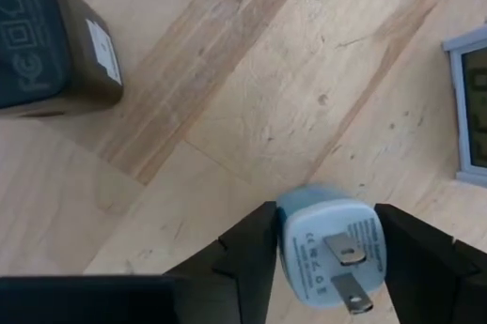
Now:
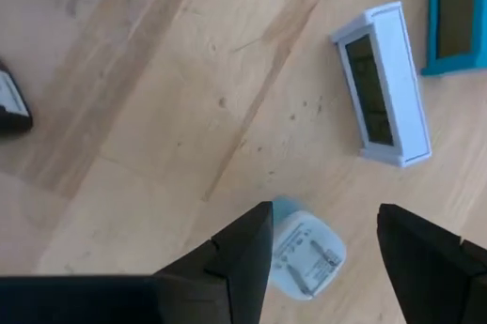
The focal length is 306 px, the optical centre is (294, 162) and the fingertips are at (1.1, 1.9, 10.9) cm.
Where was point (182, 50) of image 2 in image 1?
[291, 36]
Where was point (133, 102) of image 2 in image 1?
[229, 86]
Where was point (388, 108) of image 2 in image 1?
out of view
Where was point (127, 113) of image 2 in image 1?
[222, 96]
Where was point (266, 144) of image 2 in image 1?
[360, 152]
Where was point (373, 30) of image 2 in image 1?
out of view
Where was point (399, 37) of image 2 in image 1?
out of view
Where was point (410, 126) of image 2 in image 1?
out of view
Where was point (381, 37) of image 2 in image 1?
out of view
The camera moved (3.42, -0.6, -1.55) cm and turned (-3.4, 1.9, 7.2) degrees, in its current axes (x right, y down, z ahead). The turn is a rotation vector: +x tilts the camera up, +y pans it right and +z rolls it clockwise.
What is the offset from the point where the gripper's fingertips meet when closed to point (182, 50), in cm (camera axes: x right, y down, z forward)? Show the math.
Same point in image 1: (291, 36)
Lens distortion: small
Corrected for the turn = (291, 36) rotated by (3.4, -1.9, -7.2) degrees = (263, 16)
Parallax in x = 263 − 182 = 81 px
Pixels from centre = 263 − 294 = -31 px
Depth = (focal length × move right − pixels from centre × move ahead) / parallax = (306 × 3.42 − (-31) × (-1.55)) / 81 = (1046.52 − 48.05) / 81 = 998.47 / 81 = 12.3 cm
Right of the camera = (x − centre x) × depth / focal length = (182 − 294) × 12.3 / 306 = -4.5 cm
Down from the camera = (y − centre y) × depth / focal length = (50 − 162) × 12.3 / 306 = -4.5 cm
From the fingertips = (right, down, depth) − fingertips = (-4.5, -4.5, 12.3) − (1.1, 1.9, 10.9) = (-5.6, -6.4, 1.4) cm
Between the fingers? no
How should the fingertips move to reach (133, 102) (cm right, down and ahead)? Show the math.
Same point in image 1: (229, 86)
Lens distortion: small
Corrected for the turn = (229, 86) rotated by (3.4, -1.9, -7.2) degrees = (207, 75)
Parallax in x = 207 − 133 = 74 px
Pixels from centre = 207 − 294 = -87 px
Depth = (focal length × move right − pixels from centre × move ahead) / parallax = (306 × 3.42 − (-87) × (-1.55)) / 74 = (1046.52 − 134.85) / 74 = 911.67 / 74 = 12.3 cm
Right of the camera = (x − centre x) × depth / focal length = (133 − 294) × 12.3 / 306 = -6.5 cm
Down from the camera = (y − centre y) × depth / focal length = (102 − 162) × 12.3 / 306 = -2.4 cm
From the fingertips = (right, down, depth) − fingertips = (-6.5, -2.4, 12.3) − (1.1, 1.9, 10.9) = (-7.6, -4.3, 1.4) cm
Between the fingers? no
